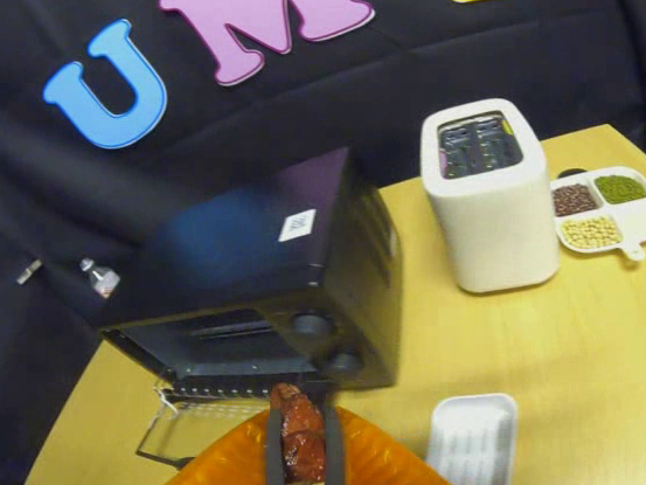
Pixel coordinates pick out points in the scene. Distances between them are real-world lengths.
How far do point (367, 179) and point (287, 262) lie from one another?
0.628ft

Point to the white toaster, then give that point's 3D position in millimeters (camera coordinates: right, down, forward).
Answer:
[488, 194], at (146, -49, 312)

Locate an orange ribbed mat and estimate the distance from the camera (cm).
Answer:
[376,470], 8.6 cm

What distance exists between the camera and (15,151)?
78.2cm

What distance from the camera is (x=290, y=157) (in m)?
0.800

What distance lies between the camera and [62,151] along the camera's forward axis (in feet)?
2.657

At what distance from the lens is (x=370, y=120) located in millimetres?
726

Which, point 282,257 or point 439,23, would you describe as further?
point 439,23

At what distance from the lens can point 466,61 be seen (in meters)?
0.618

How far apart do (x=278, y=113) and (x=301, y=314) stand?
1.911 feet

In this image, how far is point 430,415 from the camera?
31.9 centimetres

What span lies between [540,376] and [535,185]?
0.197 m

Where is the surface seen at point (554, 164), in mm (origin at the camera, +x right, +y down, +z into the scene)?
(355, -140, 499)

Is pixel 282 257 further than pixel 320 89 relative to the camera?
No

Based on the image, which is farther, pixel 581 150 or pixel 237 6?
pixel 237 6

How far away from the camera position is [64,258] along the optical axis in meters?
0.982

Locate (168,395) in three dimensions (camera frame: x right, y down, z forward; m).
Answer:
(-0.199, 0.228, 0.433)

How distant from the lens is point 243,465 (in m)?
0.089

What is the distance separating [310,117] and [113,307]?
0.554 meters
